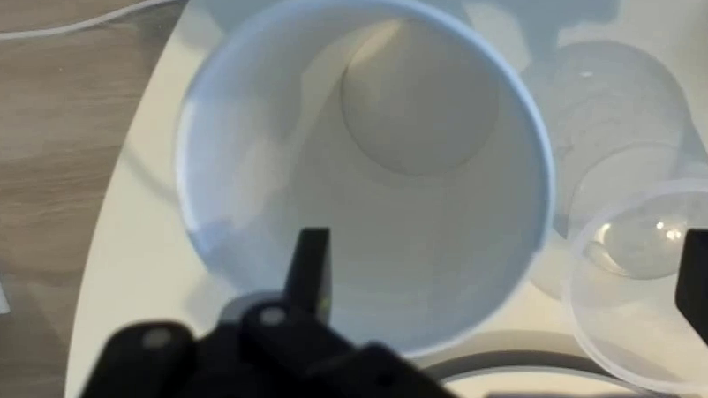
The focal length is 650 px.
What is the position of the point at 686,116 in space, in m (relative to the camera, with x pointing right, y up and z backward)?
(0.124, 0.031, -0.236)

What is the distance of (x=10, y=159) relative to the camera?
131.3 cm

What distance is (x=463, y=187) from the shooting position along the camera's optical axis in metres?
0.231

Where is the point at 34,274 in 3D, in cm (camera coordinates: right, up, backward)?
(-68.0, -16.1, -142.3)

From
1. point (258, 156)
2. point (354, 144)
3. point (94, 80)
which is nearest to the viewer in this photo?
point (258, 156)

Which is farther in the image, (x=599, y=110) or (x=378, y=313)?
(x=599, y=110)

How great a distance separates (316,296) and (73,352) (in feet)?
0.875

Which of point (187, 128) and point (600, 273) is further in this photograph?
point (600, 273)

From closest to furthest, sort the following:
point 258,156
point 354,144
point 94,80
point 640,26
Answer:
point 258,156
point 640,26
point 354,144
point 94,80

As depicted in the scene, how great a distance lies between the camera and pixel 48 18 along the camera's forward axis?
1.173 m

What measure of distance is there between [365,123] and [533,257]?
0.124 meters

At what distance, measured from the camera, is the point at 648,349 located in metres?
0.271

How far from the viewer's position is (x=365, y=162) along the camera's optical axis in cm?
25.9

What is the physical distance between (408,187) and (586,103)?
2.97 inches

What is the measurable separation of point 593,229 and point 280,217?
129mm

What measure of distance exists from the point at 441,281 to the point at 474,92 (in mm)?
96

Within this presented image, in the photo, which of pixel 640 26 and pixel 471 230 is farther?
pixel 640 26

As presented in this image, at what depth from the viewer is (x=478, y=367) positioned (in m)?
0.286

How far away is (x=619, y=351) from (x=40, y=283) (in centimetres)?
140.1

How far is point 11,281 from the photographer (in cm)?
144.4

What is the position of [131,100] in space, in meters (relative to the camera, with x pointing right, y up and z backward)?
(-0.403, 0.181, -1.196)

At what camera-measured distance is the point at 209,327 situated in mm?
323

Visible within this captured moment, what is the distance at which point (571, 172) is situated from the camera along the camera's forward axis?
25.4 cm
